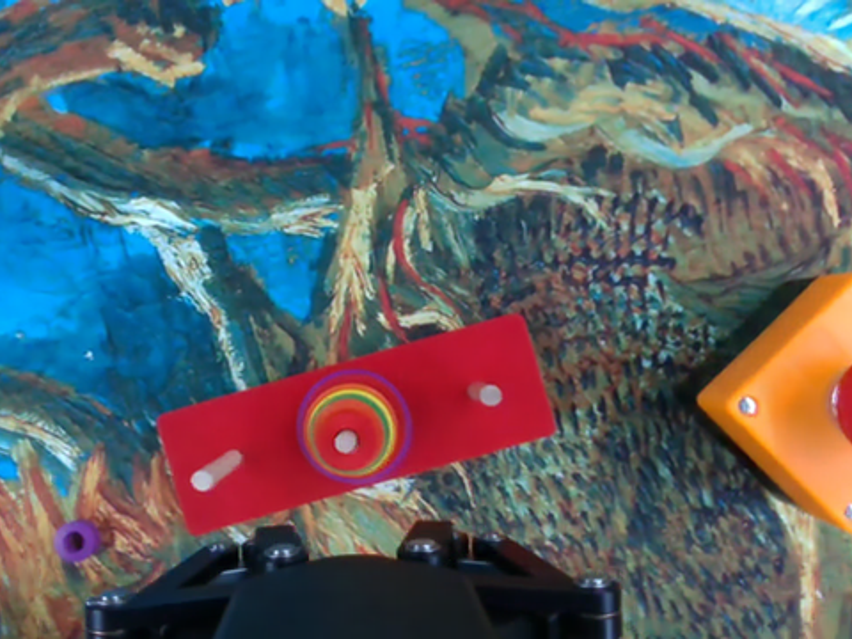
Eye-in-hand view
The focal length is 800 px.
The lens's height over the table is 370 mm.
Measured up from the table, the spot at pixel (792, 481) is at 50 mm.
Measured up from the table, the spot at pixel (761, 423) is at 54 mm.
